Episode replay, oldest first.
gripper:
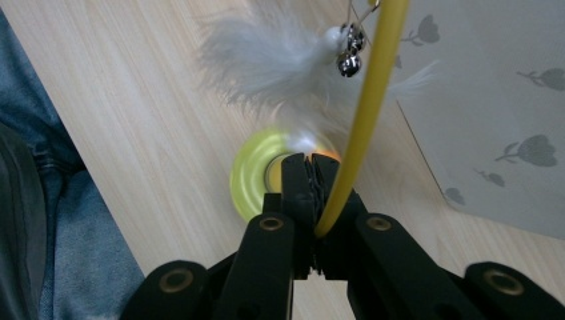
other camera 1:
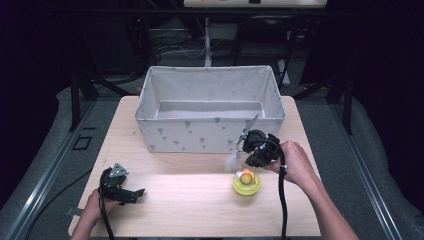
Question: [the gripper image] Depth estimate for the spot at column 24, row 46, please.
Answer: Around 25.2 cm

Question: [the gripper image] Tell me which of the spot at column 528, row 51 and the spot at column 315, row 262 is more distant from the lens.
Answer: The spot at column 528, row 51

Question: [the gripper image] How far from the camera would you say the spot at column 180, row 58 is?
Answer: Around 26.1 cm

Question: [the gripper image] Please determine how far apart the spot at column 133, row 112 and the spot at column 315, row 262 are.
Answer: Around 23.4 cm

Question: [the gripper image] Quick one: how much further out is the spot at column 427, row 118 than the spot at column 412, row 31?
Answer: Around 3.3 cm

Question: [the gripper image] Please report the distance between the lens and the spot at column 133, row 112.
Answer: Around 25.7 cm

